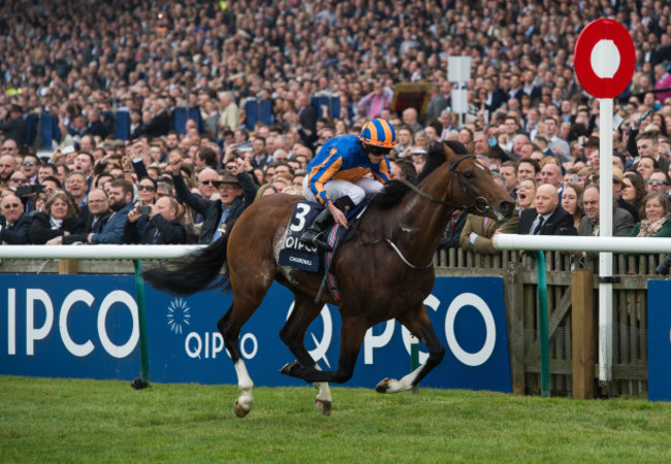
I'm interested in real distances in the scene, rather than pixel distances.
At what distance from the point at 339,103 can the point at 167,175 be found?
13258 millimetres

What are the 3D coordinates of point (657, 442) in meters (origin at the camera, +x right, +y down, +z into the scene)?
(1.64, 1.08, 11.28)

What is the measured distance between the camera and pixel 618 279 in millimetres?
14258

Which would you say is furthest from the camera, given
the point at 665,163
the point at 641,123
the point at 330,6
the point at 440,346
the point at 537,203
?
the point at 330,6

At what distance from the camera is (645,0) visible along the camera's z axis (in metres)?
36.0

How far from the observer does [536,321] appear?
15102mm

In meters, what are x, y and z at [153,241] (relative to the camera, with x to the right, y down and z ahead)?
(-1.61, 0.09, 19.47)

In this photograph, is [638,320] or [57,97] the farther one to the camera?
[57,97]

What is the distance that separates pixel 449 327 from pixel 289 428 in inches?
110

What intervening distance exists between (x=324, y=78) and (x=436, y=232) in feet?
93.1

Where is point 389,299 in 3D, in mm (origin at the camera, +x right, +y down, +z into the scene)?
(326, 406, 13281)

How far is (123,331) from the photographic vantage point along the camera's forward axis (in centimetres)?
1787

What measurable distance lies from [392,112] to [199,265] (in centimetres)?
1677

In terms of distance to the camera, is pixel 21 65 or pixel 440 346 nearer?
pixel 440 346

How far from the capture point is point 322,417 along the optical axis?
1372cm

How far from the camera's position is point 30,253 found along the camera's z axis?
57.0ft

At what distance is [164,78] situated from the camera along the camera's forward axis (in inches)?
2210

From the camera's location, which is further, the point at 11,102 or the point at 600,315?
the point at 11,102

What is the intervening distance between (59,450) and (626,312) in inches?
167

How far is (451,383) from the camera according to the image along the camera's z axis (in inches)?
613

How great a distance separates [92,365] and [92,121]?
2648 centimetres

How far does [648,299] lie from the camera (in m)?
13.9

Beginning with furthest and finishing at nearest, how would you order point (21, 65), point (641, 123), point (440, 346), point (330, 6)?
point (21, 65) > point (330, 6) > point (641, 123) > point (440, 346)
